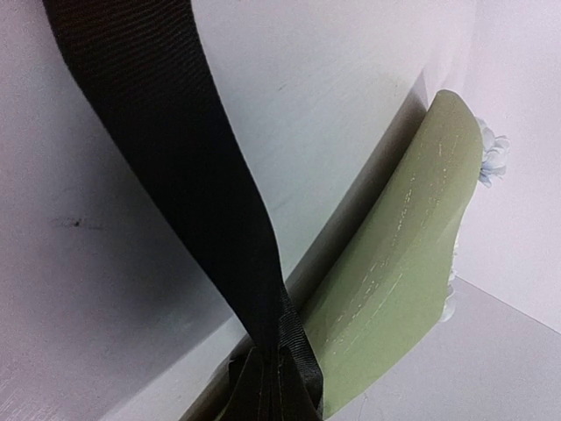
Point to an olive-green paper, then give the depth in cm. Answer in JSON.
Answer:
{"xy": [412, 254], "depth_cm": 13.3}

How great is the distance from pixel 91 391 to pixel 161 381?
0.030 meters

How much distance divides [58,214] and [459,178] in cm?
16.5

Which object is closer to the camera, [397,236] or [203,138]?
[203,138]

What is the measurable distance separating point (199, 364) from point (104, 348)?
0.164 feet

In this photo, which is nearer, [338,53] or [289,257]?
[338,53]

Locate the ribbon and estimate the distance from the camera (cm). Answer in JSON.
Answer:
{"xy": [175, 175], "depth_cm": 6.0}

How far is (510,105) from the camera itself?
0.382m

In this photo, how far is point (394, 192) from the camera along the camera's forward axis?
0.145 m

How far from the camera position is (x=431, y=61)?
0.602 feet

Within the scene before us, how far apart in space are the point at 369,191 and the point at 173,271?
0.136 m

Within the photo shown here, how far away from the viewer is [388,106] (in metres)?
0.144

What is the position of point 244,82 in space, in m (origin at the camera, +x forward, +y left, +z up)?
(0.064, 0.007, 0.028)

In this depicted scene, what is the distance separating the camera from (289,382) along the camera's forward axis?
0.069m

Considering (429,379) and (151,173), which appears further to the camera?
(429,379)

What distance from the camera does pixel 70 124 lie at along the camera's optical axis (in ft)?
0.127

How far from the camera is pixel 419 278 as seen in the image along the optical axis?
0.464ft

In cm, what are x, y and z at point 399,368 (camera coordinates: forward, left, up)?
(64.9, -32.8, -42.5)

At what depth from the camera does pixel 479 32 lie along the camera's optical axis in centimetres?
34.0
